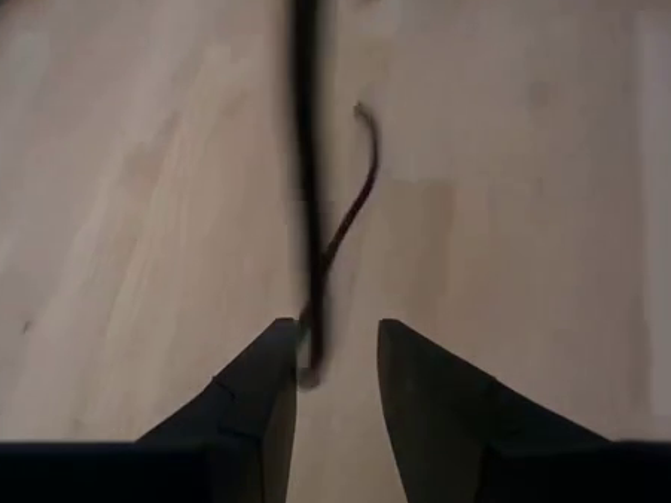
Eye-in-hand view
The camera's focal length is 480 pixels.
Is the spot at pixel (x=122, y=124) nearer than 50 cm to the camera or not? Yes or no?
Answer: yes
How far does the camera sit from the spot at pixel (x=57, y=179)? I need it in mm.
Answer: 304
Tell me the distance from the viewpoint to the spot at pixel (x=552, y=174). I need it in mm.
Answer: 256
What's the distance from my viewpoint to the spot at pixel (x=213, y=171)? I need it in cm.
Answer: 29.0
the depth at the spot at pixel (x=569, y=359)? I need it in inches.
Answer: 8.9
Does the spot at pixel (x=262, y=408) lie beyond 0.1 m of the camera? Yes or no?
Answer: no
